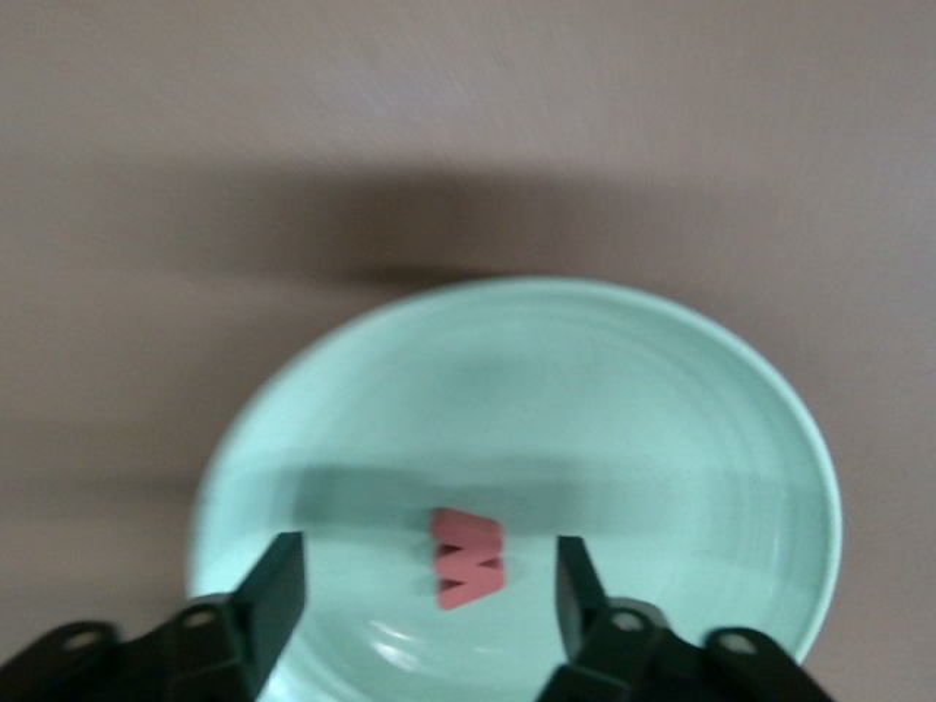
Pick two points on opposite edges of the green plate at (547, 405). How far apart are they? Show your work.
Actual span ≈ 18.2 cm
Opposite edges: (202, 489), (835, 489)
Span in the image = 835 − 202 = 633 px
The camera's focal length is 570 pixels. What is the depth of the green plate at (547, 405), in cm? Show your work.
Depth = focal length × actual span ÷ span in the image = 570 × 18.2 ÷ 633 = 16.4 cm
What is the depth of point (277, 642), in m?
0.132
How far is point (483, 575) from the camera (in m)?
0.189
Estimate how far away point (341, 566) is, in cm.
19.1
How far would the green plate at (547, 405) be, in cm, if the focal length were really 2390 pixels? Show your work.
Depth = focal length × actual span ÷ span in the image = 2390 × 18.2 ÷ 633 = 68.7 cm
